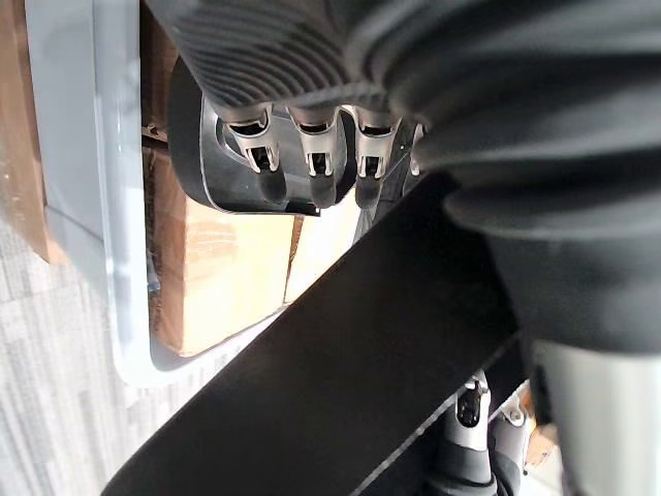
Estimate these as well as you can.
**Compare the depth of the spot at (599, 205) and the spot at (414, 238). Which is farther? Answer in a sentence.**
The spot at (414, 238) is the farther one.

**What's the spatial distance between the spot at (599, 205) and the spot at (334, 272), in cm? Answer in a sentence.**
I get 5.5 cm.

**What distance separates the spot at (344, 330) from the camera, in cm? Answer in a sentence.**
It's 8.2 cm away.

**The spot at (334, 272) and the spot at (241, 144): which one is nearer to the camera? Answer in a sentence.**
The closer one is the spot at (334, 272).

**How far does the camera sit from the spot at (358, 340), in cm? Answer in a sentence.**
I'd estimate 8.3 cm.

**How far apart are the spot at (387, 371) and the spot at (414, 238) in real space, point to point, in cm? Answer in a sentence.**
I get 3.6 cm.

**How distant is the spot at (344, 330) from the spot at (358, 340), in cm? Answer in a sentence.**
It comes to 0.5 cm.

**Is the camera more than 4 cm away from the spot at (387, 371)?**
yes

